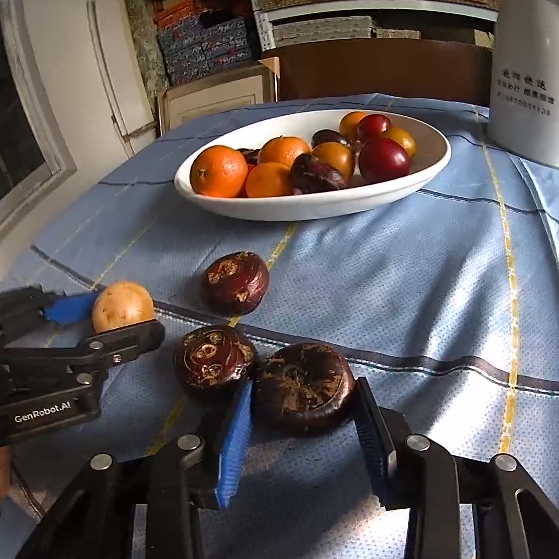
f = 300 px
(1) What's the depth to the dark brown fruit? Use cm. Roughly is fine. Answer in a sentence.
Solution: The distance from the camera to the dark brown fruit comes out to 11 cm.
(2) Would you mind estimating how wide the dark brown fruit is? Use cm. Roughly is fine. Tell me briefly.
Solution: Edge to edge, the dark brown fruit spans 4 cm.
